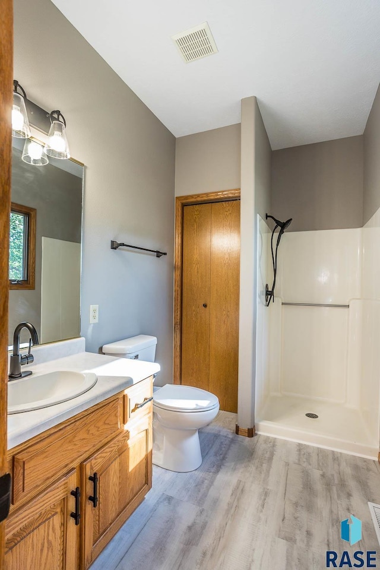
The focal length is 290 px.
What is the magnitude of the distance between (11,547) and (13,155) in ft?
4.83

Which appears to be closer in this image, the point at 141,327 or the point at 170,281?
the point at 141,327

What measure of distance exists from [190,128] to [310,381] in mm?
2763

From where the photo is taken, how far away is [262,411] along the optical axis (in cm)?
260

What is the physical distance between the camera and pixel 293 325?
3.04 metres

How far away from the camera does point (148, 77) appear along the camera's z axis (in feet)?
6.69

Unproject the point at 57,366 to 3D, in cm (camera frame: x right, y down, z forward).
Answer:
(-64, 39, 139)

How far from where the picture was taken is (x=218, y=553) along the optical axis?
128 cm

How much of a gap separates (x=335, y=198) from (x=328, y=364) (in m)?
1.65

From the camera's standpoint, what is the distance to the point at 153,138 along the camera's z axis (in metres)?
2.46

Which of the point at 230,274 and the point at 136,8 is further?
the point at 230,274

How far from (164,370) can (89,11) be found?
256 cm

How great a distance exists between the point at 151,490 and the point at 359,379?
2.12m

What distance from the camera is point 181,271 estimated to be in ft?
9.49

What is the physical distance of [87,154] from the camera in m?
1.73

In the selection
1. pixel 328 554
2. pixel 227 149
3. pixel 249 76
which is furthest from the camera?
pixel 227 149

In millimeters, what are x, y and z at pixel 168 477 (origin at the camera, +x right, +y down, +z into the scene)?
(-134, 1188, 1774)

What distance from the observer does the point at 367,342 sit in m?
2.44

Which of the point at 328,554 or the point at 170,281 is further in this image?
the point at 170,281

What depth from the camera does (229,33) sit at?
168 centimetres

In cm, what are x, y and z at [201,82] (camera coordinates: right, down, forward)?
(8, -147, 210)

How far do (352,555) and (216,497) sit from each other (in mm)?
662

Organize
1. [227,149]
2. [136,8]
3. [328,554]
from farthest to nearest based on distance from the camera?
[227,149] → [136,8] → [328,554]
